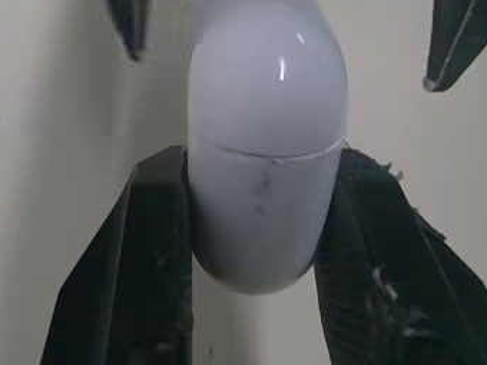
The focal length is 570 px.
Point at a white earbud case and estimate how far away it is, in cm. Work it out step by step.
Position in the image: (264, 140)
Endpoints: (188, 124), (345, 124)
Size in the image = 345 − 188 = 157 px
Real size ≈ 2.0 cm
Distance from the camera = focal length × real size / size in the image = 570 × 2.0 / 157 = 7.3 cm
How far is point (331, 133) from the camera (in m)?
0.069
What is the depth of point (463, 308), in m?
0.062
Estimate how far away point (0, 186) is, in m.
0.166
